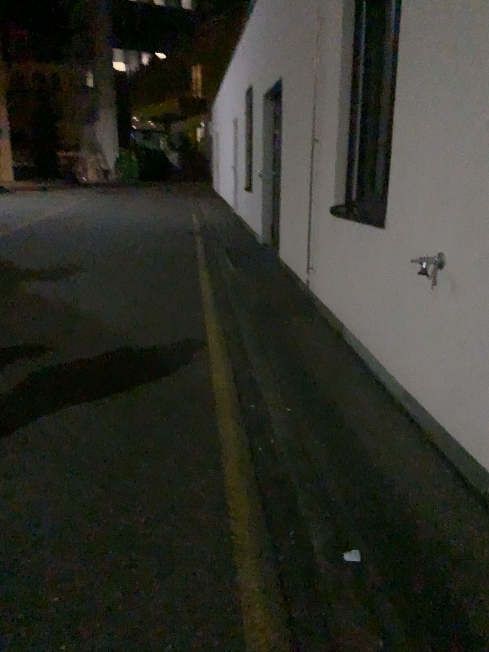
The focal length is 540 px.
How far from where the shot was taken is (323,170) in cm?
452

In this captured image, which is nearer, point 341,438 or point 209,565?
point 209,565

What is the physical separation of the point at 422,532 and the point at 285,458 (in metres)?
0.74

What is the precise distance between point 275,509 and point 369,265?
187cm

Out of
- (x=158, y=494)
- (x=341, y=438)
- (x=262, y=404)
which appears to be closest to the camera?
(x=158, y=494)

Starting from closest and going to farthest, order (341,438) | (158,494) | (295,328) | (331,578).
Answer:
(331,578)
(158,494)
(341,438)
(295,328)

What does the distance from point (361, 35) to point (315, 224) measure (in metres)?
1.53

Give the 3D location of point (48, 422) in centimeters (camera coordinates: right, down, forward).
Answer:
(-104, 55, 286)

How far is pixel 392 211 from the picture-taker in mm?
3082

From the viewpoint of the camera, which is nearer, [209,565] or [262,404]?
[209,565]

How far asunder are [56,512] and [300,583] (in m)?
0.99

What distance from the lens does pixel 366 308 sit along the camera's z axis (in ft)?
11.7

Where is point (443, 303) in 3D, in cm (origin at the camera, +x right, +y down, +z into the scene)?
(91, -7, 246)

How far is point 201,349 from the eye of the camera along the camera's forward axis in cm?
400

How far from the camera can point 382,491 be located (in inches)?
87.8

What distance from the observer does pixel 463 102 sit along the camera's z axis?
2.24 metres

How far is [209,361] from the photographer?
3.76 metres

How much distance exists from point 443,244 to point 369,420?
3.23 ft

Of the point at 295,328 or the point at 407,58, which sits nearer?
the point at 407,58

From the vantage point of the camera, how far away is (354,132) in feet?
13.6

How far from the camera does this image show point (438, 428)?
2559 millimetres

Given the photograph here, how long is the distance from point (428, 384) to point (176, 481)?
4.25ft

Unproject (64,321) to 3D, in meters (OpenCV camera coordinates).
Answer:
(-1.49, 0.02, 4.47)
